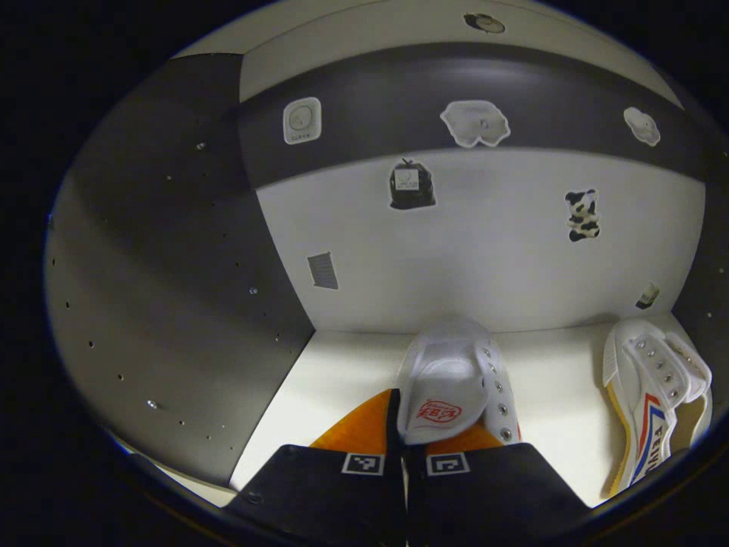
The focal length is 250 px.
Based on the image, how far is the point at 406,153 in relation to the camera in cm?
15.3

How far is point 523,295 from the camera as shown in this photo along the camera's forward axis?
7.78 inches

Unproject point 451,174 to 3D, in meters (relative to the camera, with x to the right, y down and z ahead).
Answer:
(0.060, -0.082, 0.153)

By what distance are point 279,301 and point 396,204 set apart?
0.530 ft

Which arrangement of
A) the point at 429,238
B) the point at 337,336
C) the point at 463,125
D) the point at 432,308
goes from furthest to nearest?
the point at 337,336 > the point at 432,308 > the point at 429,238 > the point at 463,125

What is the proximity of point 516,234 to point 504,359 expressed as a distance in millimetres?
148

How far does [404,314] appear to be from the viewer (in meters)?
0.251

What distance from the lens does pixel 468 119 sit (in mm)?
123

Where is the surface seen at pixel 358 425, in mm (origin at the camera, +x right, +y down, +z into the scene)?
(-6, 80, 94)

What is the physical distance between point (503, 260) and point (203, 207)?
25.5 cm

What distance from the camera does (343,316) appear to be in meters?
0.277

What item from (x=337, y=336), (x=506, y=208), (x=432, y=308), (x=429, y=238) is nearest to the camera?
(x=506, y=208)

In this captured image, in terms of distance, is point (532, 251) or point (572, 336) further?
point (572, 336)

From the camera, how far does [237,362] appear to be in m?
0.180

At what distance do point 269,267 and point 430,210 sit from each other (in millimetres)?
165

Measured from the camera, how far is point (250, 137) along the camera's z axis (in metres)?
0.167

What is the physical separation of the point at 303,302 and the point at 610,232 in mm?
336

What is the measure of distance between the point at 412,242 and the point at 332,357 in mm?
182

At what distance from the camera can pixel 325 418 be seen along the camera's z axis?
197mm

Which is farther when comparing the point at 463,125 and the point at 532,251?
the point at 532,251

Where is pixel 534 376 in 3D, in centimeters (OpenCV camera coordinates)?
(16.2, 11.7, 17.5)

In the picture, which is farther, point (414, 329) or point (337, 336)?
point (337, 336)

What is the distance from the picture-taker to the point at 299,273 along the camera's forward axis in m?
0.253
